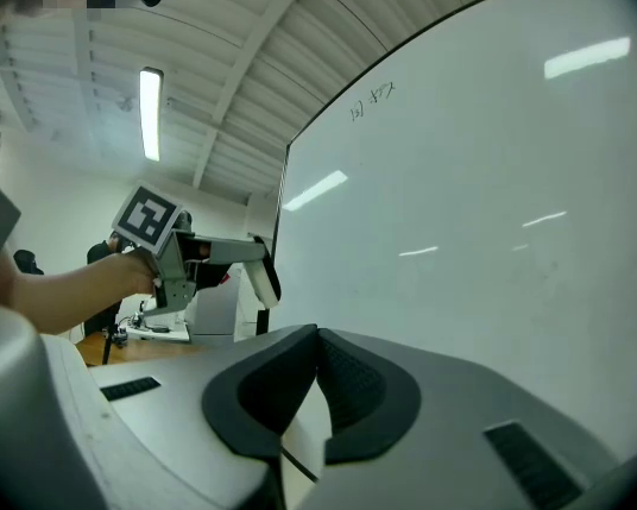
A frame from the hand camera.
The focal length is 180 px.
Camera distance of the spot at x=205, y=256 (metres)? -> about 0.196 meters
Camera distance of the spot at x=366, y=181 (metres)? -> about 0.269 meters
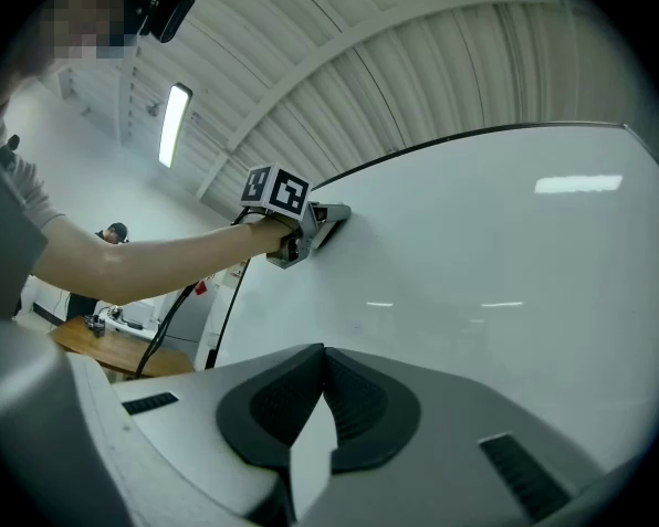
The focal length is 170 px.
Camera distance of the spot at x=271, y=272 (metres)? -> about 0.420 meters
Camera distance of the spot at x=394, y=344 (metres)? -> about 0.188 meters
